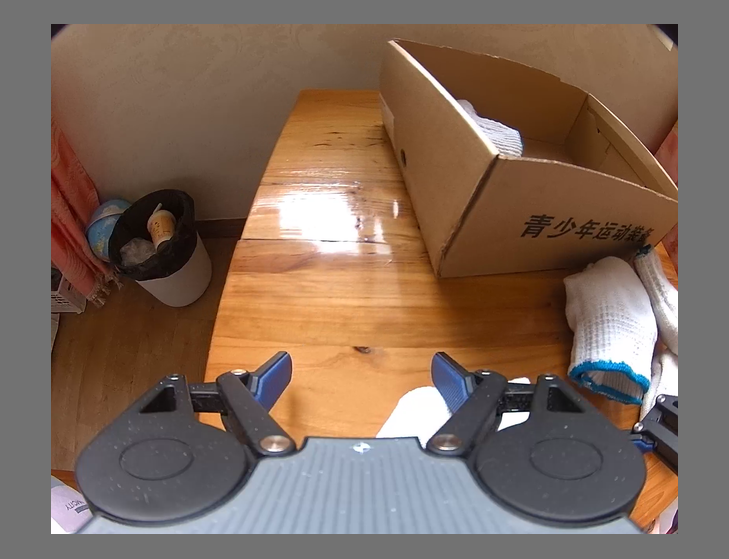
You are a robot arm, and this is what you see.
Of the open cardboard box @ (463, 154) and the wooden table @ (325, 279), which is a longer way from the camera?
wooden table
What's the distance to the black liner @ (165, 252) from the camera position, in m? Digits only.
0.529
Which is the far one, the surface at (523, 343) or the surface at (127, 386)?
surface at (127, 386)
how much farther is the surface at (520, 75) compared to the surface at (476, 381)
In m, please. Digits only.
0.143
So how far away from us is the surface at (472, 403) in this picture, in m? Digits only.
0.080
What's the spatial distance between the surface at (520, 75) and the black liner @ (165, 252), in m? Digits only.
0.704
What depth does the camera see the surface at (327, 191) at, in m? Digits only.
0.242
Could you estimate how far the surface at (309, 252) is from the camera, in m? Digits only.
0.212
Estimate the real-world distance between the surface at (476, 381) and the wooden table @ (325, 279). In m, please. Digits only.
0.129
